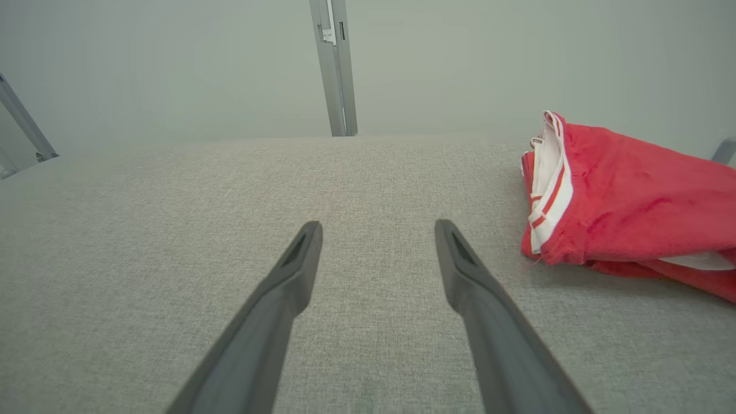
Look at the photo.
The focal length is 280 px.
Question: Range to the spot at (x=304, y=106), in centimeters?
Answer: 62.7 centimetres

Question: Range to the spot at (x=585, y=222), in centimeters?
Answer: 17.3 centimetres

Question: Range to the spot at (x=644, y=110), in centimeters?
Answer: 53.4 centimetres

Question: Range to the spot at (x=345, y=88), in centimeters?
Answer: 60.1 centimetres

